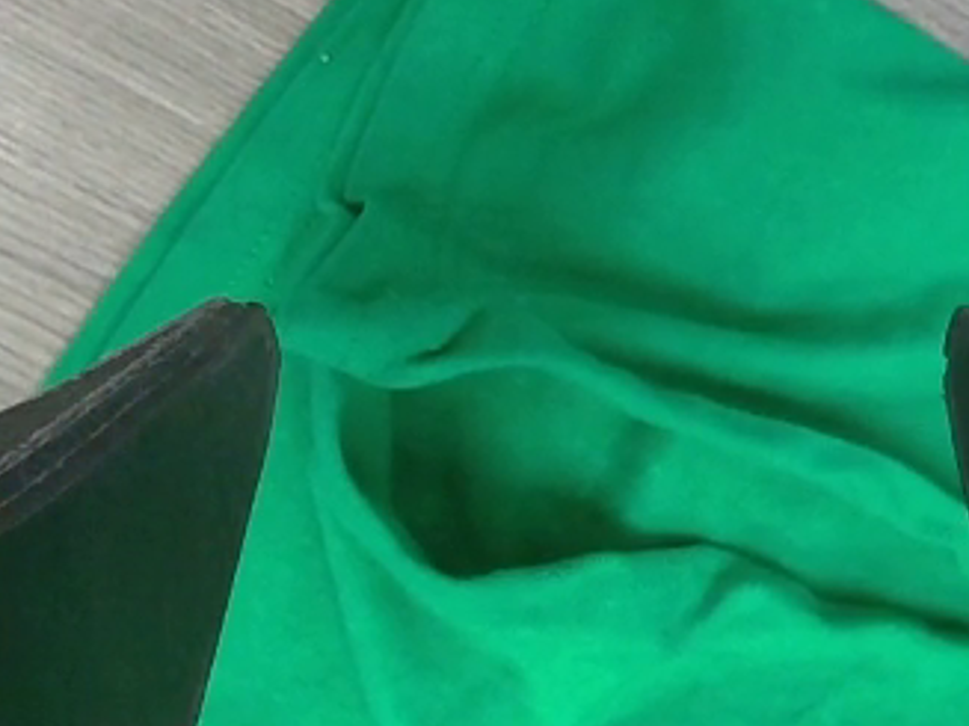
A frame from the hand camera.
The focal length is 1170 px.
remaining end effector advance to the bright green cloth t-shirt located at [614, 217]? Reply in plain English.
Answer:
Along where the gripper points, the separation between its tips and the bright green cloth t-shirt located at [614, 217] is 7.0 centimetres.
